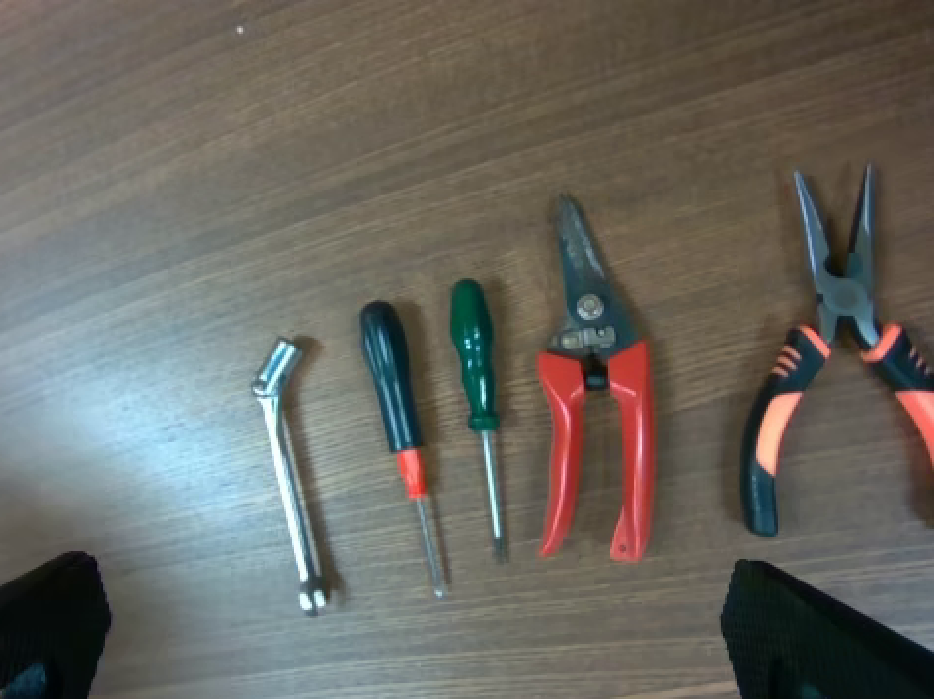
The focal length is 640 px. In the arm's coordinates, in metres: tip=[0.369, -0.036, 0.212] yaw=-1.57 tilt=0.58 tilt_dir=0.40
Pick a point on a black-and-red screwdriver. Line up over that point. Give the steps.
Black-and-red screwdriver: at (378, 318)
Where the gripper would land: (531, 472)
Error right in the image ≈ -0.074 m
Error up in the image ≈ 0.075 m
Image right, in the arm's axes = (cos(yaw), sin(yaw)) = (cos(-1.57), sin(-1.57)) = (0.001, -1.000)
Image up, in the arm's axes = (-sin(yaw), cos(yaw)) = (1.000, 0.001)
Move = error right × image right + error up × image up = -0.074 × (0.001, -1.000) + 0.075 × (1.000, 0.001) = (0.075, 0.074) m
Target = tip + move = (0.369, -0.036) + (0.075, 0.074) = (0.444, 0.038) m
Distance to move = √(0.075² + 0.074²) = 0.105 m
Lined up already (within 0.02 m)? 0.105 ≥ 0.02, so no
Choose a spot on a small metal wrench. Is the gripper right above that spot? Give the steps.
Small metal wrench: at (287, 354)
Where the gripper would land: (531, 472)
Error right in the image ≈ -0.126 m
Error up in the image ≈ 0.059 m
Image right, in the arm's axes = (cos(yaw), sin(yaw)) = (cos(-1.57), sin(-1.57)) = (0.001, -1.000)
Image up, in the arm's axes = (-sin(yaw), cos(yaw)) = (1.000, 0.001)
Move = error right × image right + error up × image up = -0.126 × (0.001, -1.000) + 0.059 × (1.000, 0.001) = (0.059, 0.126) m
Target = tip + move = (0.369, -0.036) + (0.059, 0.126) = (0.428, 0.090) m
Distance to move = √(0.059² + 0.126²) = 0.139 m
Lined up (within 0.02 m)? 0.139 ≥ 0.02, so no
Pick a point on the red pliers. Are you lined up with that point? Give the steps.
Red pliers: at (593, 358)
Where the gripper would land: (531, 472)
Error right in the image ≈ 0.030 m
Error up in the image ≈ 0.054 m
Image right, in the arm's axes = (cos(yaw), sin(yaw)) = (cos(-1.57), sin(-1.57)) = (0.001, -1.000)
Image up, in the arm's axes = (-sin(yaw), cos(yaw)) = (1.000, 0.001)
Move = error right × image right + error up × image up = 0.030 × (0.001, -1.000) + 0.054 × (1.000, 0.001) = (0.054, -0.030) m
Target = tip + move = (0.369, -0.036) + (0.054, -0.030) = (0.423, -0.066) m
Distance to move = √(0.054² + (-0.030)²) = 0.062 m
Lined up (within 0.02 m)? 0.062 ≥ 0.02, so no
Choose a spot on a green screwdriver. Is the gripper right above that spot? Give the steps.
Green screwdriver: at (470, 316)
Where the gripper would land: (531, 472)
Error right in the image ≈ -0.027 m
Error up in the image ≈ 0.075 m
Image right, in the arm's axes = (cos(yaw), sin(yaw)) = (cos(-1.57), sin(-1.57)) = (0.001, -1.000)
Image up, in the arm's axes = (-sin(yaw), cos(yaw)) = (1.000, 0.001)
Move = error right × image right + error up × image up = -0.027 × (0.001, -1.000) + 0.075 × (1.000, 0.001) = (0.075, 0.027) m
Target = tip + move = (0.369, -0.036) + (0.075, 0.027) = (0.444, -0.009) m
Distance to move = √(0.075² + 0.027²) = 0.080 m
Lined up (within 0.02 m)? 0.080 ≥ 0.02, so no
